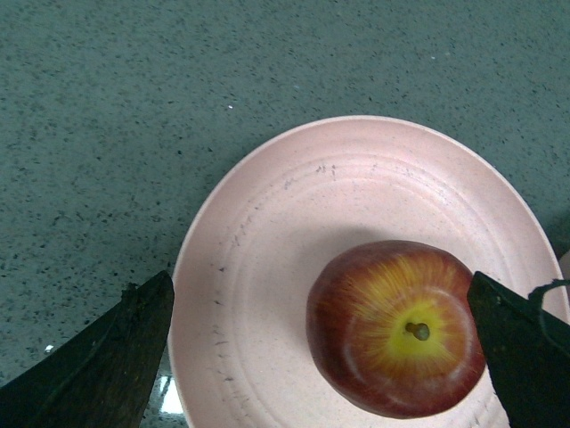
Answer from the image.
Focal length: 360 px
Operator: I wonder if the spot at (73, 210) is further away from the camera than the spot at (288, 102). Write 1 for yes and 0 for no.
Robot: 0
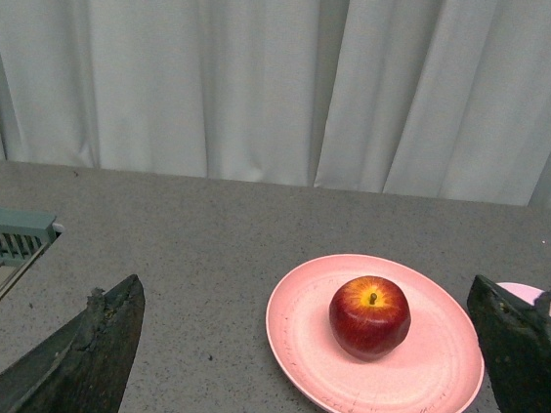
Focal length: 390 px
Operator: I wonder if the spot at (440, 391) is further away from the camera than the spot at (105, 51). Write 1 for yes and 0 for no.
Robot: 0
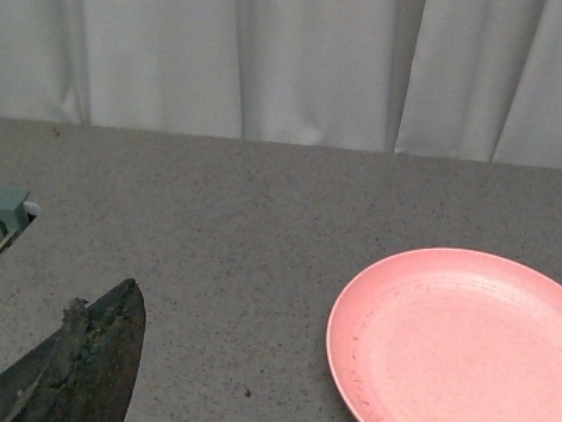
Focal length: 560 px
Operator: I wonder if the spot at (203, 35) is further away from the camera than the spot at (52, 302). Write 1 for yes and 0 for no.
Robot: 1
